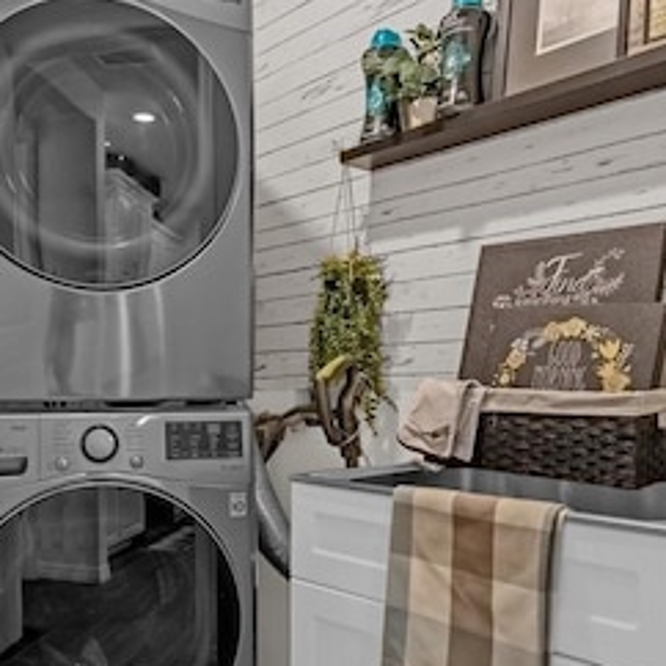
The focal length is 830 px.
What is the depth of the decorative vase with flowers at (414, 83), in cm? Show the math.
Edges: (416, 24), (416, 127)
Actual size ≈ 23.2 cm
Size in pixels = 127 - 24 = 103 px
Depth = focal length · actual size / size in pixels = 830 · 23.2 / 103 = 187.0 cm
